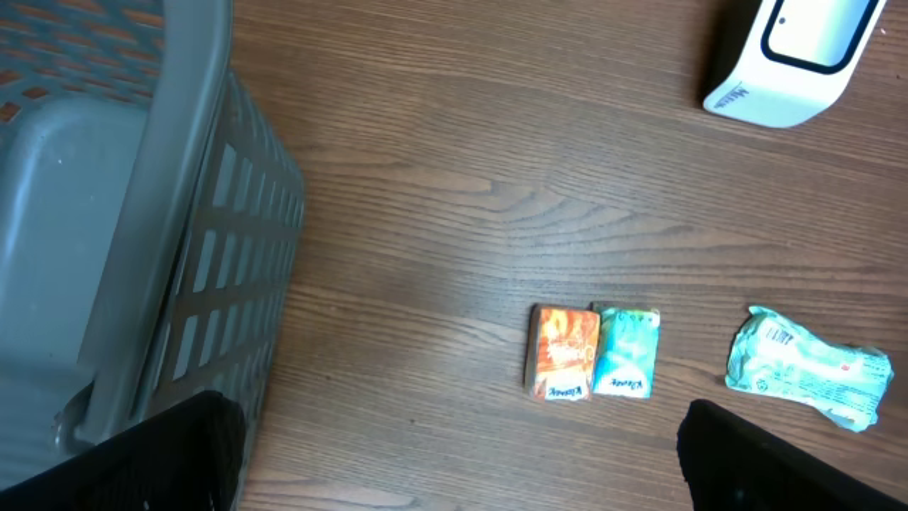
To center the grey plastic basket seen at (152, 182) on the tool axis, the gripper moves eight centimetres to the left and four centimetres up.
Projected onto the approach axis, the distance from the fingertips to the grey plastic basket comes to four centimetres.
